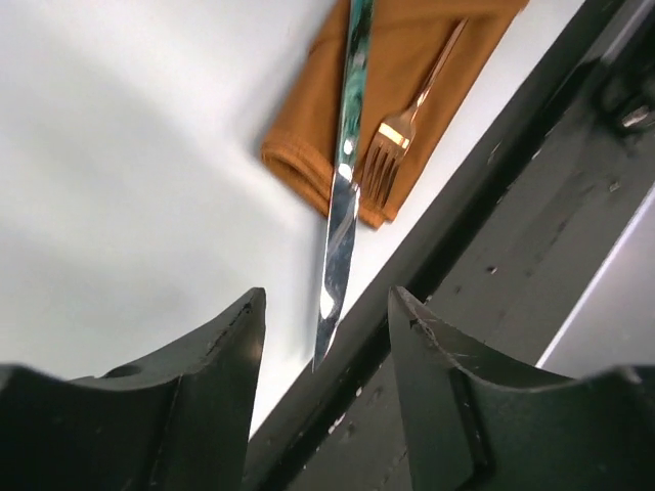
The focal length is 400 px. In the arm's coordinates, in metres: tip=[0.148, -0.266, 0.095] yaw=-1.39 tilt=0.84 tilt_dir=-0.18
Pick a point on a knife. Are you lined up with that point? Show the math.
Knife: pixel (344, 198)
Where the gripper would land if lowered straight down: (272, 264)
Offset right in the image ≈ 0.038 m
Offset up in the image ≈ 0.037 m
Image right, in the arm's axes = (cos(yaw), sin(yaw)) = (cos(-1.39), sin(-1.39)) = (0.180, -0.984)
Image up, in the arm's axes = (-sin(yaw), cos(yaw)) = (0.984, 0.180)
Move = offset right × image right + offset up × image up = 0.038 × (0.180, -0.984) + 0.037 × (0.984, 0.180) = (0.043, -0.031) m
Target = tip + move = (0.148, -0.266) + (0.043, -0.031) = (0.191, -0.297) m
Distance to move = √(0.043² + (-0.031)²) = 0.053 m
Lined up (within 0.02 m)? 0.053 ≥ 0.02, so no
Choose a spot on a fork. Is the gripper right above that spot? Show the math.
Fork: pixel (394, 135)
Where the gripper would land if lowered straight down: (272, 264)
Offset right in the image ≈ 0.073 m
Offset up in the image ≈ 0.074 m
Image right, in the arm's axes = (cos(yaw), sin(yaw)) = (cos(-1.39), sin(-1.39)) = (0.180, -0.984)
Image up, in the arm's axes = (-sin(yaw), cos(yaw)) = (0.984, 0.180)
Move = offset right × image right + offset up × image up = 0.073 × (0.180, -0.984) + 0.074 × (0.984, 0.180) = (0.086, -0.059) m
Target = tip + move = (0.148, -0.266) + (0.086, -0.059) = (0.234, -0.325) m
Distance to move = √(0.086² + (-0.059)²) = 0.104 m
Lined up (within 0.02 m)? 0.104 ≥ 0.02, so no
